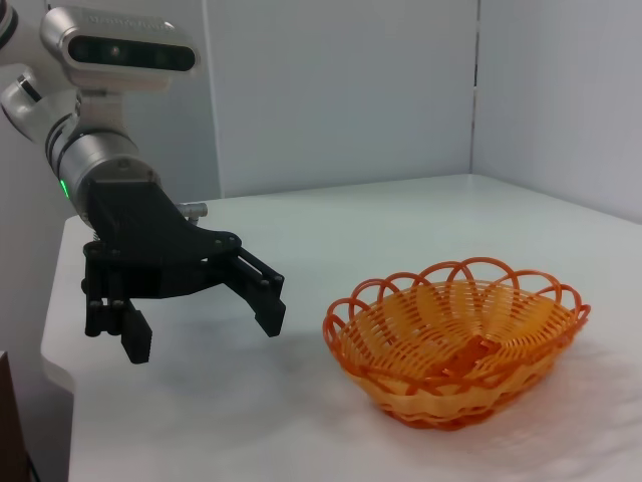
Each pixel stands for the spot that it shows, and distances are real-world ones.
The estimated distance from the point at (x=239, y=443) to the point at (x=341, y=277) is 0.23 m.
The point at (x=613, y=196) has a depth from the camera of 0.68 m.
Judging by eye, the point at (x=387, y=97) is 0.85 m from the camera.
